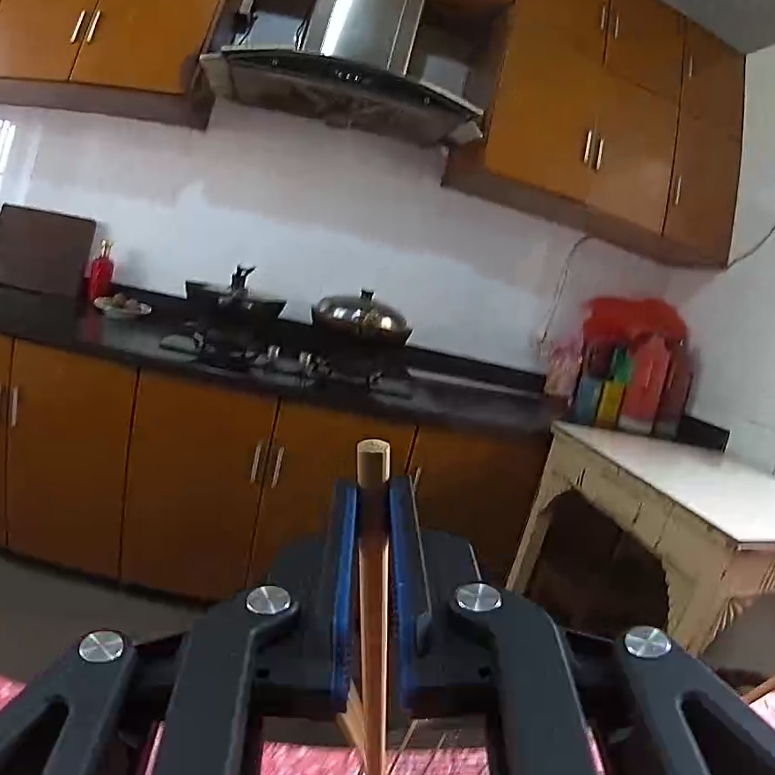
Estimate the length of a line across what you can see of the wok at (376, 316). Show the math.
Real size ≈ 28.4 cm
Opposite edges: (317, 301), (410, 325)
Size in the image = √((410 - 317)² + (325 - 301)²) = 96 px
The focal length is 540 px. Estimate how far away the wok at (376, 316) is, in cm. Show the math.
Depth = focal length × real size / size in the image = 540 × 28.4 / 96 = 159.8 cm
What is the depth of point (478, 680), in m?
0.07
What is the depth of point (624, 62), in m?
1.57
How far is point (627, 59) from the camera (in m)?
1.57
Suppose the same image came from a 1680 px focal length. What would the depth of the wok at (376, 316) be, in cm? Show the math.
Depth = focal length × real size / size in the image = 1680 × 28.4 / 96 = 497.0 cm
